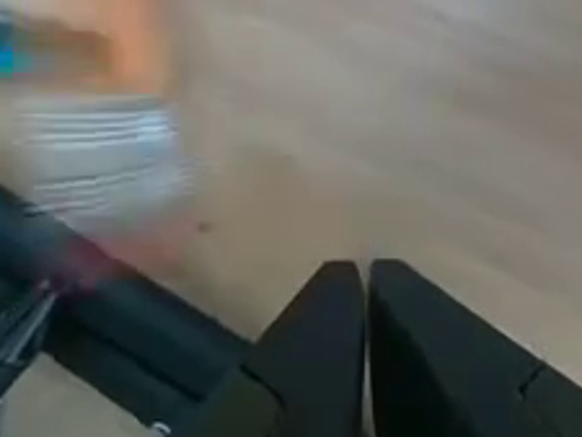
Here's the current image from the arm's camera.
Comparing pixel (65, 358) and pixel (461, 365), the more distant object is pixel (65, 358).
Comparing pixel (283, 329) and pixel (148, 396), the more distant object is pixel (148, 396).
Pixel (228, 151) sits 113 mm from the camera.
